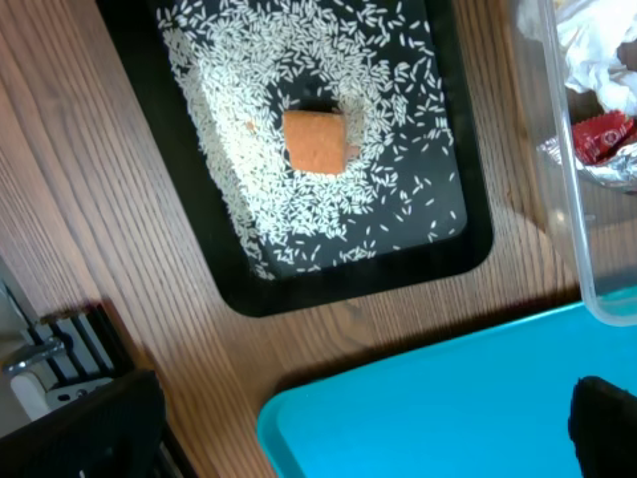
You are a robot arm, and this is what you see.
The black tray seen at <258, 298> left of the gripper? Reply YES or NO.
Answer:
YES.
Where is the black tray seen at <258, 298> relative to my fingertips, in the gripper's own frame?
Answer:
3.1 in left, 4.1 in down and 7.6 in forward.
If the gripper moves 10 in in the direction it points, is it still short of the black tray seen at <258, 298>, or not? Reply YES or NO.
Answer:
NO.
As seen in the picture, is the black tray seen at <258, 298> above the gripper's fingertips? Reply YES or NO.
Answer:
YES.
